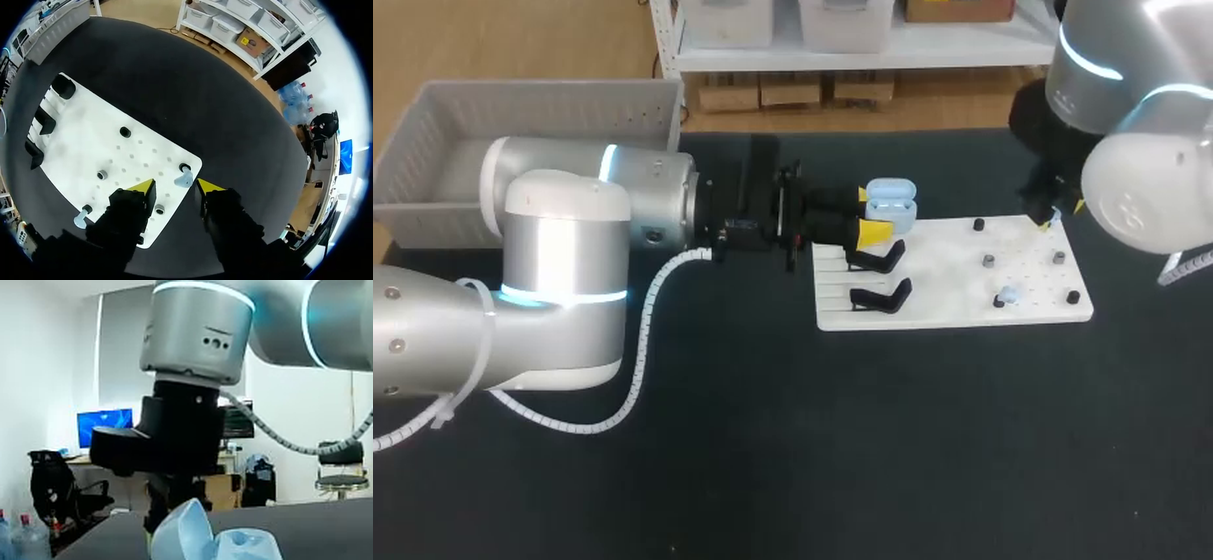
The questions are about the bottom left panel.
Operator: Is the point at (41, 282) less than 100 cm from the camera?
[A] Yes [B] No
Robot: B
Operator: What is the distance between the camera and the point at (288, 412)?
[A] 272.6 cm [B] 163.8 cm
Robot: A
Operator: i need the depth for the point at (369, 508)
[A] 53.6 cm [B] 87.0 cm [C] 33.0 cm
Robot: A
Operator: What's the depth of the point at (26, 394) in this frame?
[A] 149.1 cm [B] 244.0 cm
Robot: B
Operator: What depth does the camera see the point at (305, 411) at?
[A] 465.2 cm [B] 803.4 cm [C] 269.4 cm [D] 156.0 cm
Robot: C
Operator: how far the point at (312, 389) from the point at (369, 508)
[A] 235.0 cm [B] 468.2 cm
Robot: A
